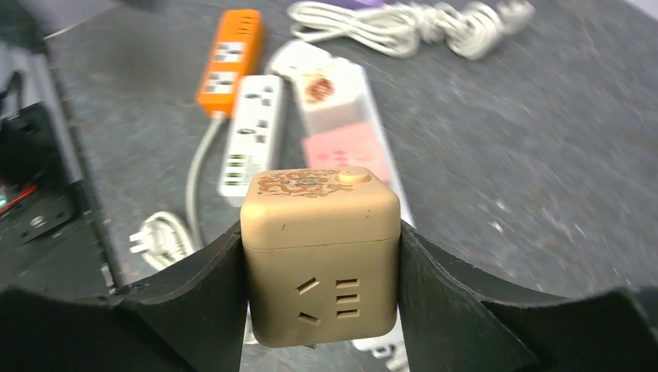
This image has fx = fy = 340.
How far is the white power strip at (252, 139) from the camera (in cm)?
38.0
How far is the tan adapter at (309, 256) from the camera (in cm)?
11.9
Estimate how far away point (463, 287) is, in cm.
7.4
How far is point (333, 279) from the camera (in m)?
0.12
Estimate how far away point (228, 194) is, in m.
0.34
